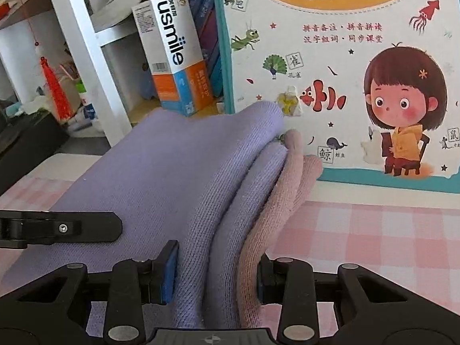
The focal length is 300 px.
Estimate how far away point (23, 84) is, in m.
0.610
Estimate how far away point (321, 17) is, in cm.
20.5
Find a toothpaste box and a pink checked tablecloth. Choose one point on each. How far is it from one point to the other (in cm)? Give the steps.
Toothpaste box: pixel (175, 52), depth ≈ 30.8 cm
Pink checked tablecloth: pixel (421, 249), depth ≈ 16.3 cm
Gap across the image ≈ 26.1 cm
Depth gap = 30.8 − 16.3 = 14.5 cm
Distance = √(gap across the image² + depth gap²) = √(26.1² + 14.5²) = 29.9 cm
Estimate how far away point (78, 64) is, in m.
0.338
